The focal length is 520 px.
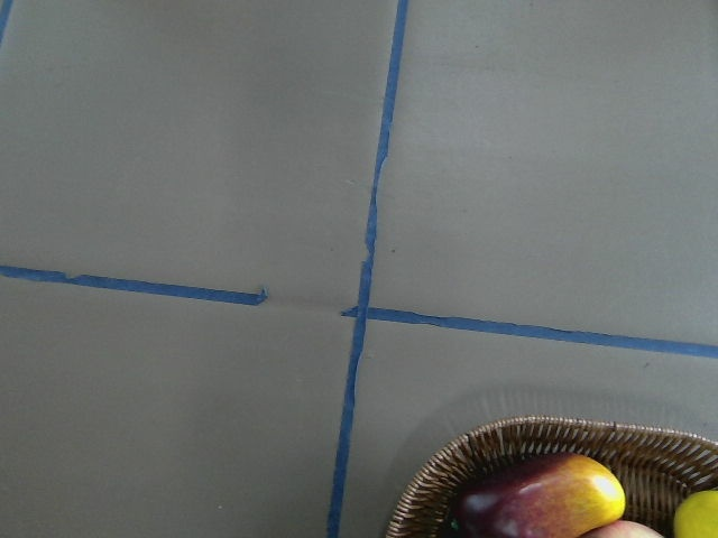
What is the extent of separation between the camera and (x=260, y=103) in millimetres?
494

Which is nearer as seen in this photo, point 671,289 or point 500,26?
point 671,289

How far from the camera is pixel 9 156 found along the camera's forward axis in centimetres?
49.4

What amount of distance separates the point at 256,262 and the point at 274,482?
0.187m

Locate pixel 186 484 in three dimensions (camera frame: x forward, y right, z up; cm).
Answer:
(43.1, -14.4, -18.1)

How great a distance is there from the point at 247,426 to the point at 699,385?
379 millimetres

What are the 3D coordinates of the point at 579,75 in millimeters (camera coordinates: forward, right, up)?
(487, 206, 180)

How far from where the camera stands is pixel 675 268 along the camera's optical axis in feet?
1.474

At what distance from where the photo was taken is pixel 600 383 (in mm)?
433

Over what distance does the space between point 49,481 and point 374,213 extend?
0.359 meters

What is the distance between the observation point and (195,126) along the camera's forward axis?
1.614ft

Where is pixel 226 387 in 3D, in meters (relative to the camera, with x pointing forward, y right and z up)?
(0.445, -0.115, -0.103)

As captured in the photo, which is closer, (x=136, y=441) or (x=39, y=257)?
(x=136, y=441)

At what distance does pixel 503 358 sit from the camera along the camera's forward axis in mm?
440

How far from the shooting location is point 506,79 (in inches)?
19.24

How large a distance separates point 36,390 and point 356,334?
0.928ft

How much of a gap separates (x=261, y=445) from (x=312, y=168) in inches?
9.76

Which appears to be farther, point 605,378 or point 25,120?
point 25,120

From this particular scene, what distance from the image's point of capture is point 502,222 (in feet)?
1.519

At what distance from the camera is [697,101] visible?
0.477 metres

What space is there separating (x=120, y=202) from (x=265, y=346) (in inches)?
7.59
